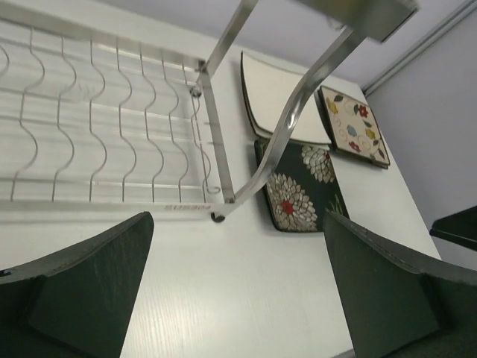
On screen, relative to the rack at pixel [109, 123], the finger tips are lower.
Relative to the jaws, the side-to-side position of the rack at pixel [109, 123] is 20.1 centimeters left.
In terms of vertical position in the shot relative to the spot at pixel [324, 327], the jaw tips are further up.
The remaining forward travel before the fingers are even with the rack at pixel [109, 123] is 27.6 centimeters.
